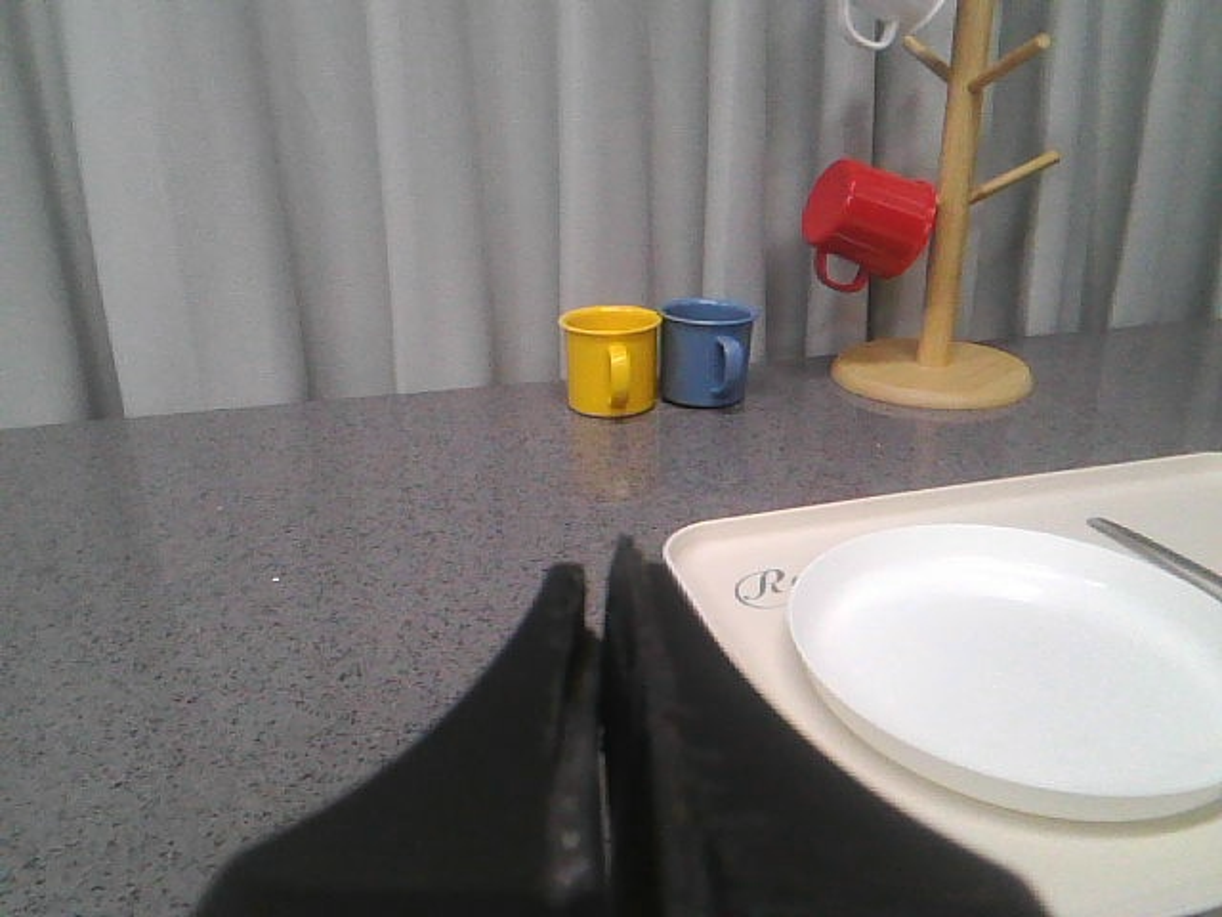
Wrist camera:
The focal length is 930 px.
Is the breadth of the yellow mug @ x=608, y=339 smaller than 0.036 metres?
no
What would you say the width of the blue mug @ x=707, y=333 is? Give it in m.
0.067 metres
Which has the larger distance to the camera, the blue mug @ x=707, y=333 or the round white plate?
the blue mug
